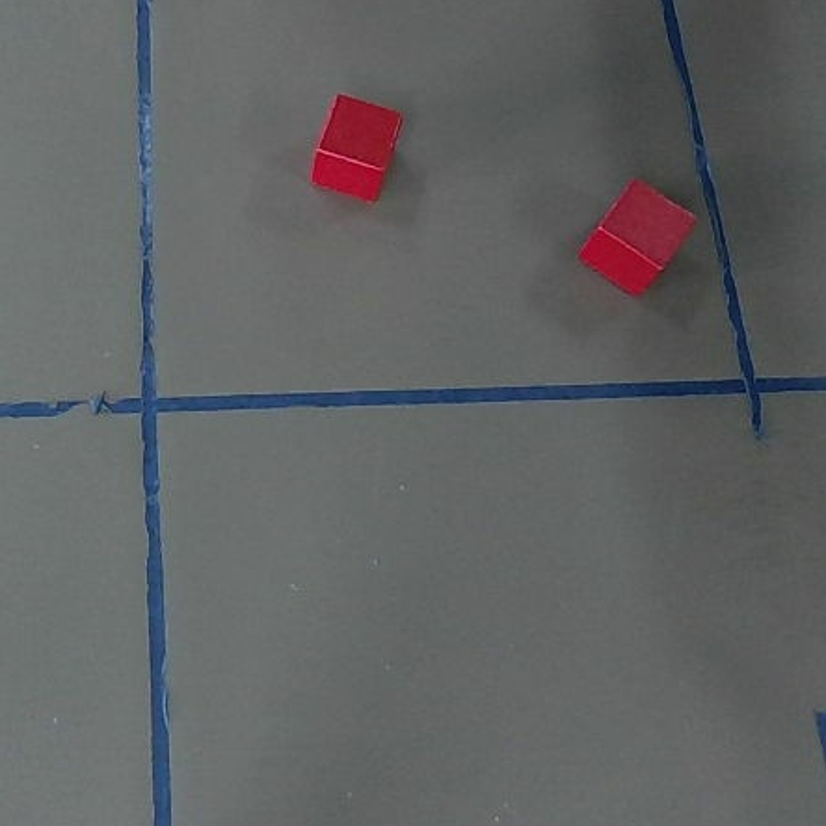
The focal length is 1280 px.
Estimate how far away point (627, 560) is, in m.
0.809
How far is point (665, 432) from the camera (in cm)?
84.3
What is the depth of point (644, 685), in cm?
77.7
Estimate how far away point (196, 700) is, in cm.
75.9
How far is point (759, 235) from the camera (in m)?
0.908
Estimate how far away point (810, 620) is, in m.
0.795
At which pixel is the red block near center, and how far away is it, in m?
(356, 149), 0.863 m
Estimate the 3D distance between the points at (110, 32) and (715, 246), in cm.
46.1
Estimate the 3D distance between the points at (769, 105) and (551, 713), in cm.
47.7
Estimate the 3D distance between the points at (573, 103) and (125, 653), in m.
0.504
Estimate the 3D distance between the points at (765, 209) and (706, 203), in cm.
4.4
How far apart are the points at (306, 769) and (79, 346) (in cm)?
29.7
